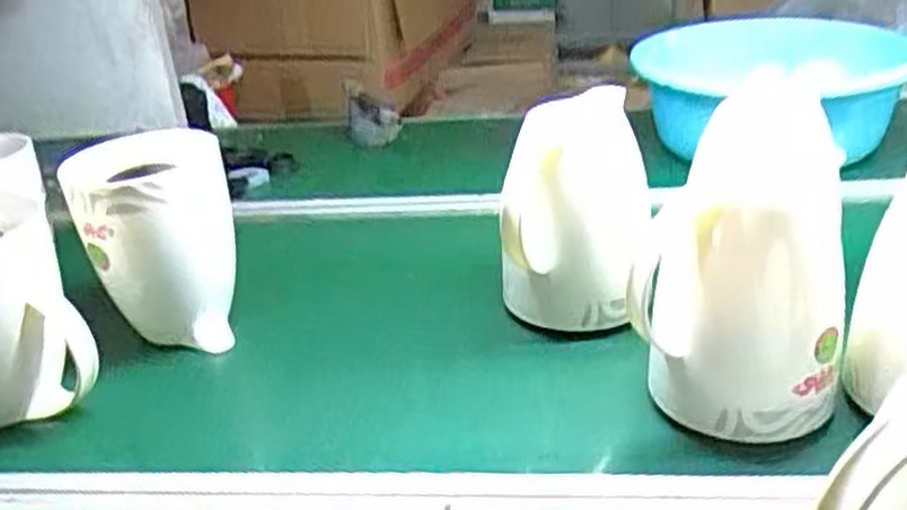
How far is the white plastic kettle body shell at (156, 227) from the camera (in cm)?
84.6
